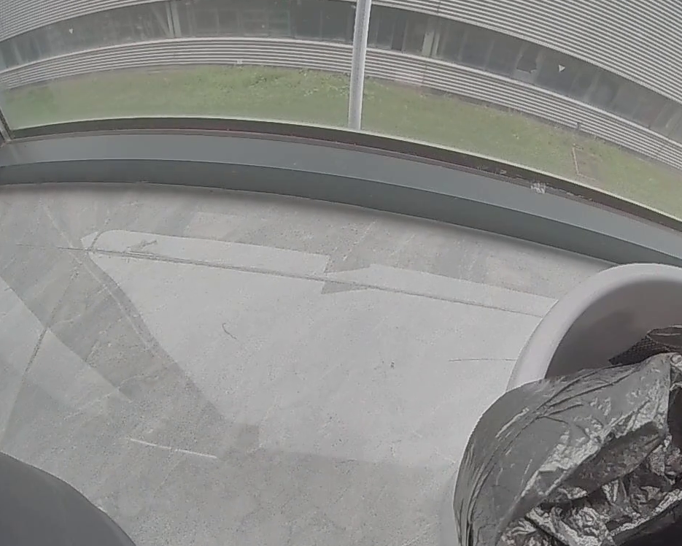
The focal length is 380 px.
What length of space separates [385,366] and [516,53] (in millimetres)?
392

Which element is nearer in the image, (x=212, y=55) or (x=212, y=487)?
(x=212, y=487)

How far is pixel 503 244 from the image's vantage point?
0.48m

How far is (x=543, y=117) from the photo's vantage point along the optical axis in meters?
0.45

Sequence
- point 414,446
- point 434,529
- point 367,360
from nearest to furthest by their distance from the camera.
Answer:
point 434,529 < point 414,446 < point 367,360

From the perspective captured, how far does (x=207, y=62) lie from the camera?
511mm

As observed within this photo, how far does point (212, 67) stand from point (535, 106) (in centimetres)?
42.4

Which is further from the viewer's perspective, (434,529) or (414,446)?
(414,446)

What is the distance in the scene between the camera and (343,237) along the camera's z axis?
1.595 feet

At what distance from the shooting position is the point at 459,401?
34.8 centimetres

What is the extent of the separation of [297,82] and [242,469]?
1.500 feet

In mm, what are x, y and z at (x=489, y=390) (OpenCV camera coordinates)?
(148, 119, 354)

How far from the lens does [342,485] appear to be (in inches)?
12.06

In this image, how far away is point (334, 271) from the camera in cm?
45.4

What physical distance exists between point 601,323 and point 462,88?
40.2cm

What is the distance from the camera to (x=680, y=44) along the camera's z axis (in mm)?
309

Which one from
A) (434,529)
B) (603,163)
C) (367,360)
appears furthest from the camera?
(603,163)

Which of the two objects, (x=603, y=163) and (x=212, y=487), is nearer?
(x=212, y=487)

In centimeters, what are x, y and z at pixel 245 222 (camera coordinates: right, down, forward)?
(-12.2, -6.4, 50.8)

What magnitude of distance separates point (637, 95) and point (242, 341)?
1.810ft

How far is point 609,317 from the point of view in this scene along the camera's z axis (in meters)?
0.15

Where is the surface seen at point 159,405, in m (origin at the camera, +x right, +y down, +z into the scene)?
(-0.185, 0.119, 0.365)

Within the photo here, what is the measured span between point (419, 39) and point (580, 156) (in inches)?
10.49
